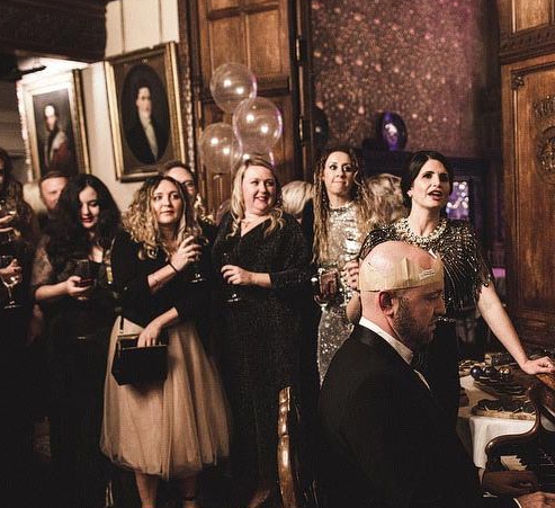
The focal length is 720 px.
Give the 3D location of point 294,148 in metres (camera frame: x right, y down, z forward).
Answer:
(0.14, -0.84, 5.82)

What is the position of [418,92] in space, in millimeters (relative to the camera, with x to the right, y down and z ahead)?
(1803, -2054, 9319)

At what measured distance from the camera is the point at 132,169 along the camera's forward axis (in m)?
7.03

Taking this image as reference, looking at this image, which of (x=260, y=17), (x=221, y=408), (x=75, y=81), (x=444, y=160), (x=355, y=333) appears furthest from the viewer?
(x=75, y=81)

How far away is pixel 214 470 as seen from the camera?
4.39 meters

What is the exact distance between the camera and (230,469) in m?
4.19

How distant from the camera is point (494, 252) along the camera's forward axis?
10.2 m

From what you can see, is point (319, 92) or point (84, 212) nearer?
point (84, 212)

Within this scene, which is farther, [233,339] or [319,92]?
[319,92]

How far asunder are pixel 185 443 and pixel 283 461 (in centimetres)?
226

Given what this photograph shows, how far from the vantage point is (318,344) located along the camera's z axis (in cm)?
402

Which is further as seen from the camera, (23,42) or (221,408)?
(23,42)

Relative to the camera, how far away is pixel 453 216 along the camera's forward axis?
9744 mm

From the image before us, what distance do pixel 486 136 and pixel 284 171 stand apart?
533cm

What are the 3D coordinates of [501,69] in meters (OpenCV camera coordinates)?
(1.53, -1.26, 4.95)

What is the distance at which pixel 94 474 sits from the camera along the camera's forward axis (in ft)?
13.8

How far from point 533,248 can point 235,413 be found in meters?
2.25

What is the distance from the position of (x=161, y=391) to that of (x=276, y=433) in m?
0.65

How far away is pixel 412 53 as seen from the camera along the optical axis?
920cm

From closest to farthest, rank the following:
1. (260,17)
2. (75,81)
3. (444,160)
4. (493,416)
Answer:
(493,416) → (444,160) → (260,17) → (75,81)

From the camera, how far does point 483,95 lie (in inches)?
401

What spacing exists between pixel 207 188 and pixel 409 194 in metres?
3.28

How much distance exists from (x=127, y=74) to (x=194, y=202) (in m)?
2.75
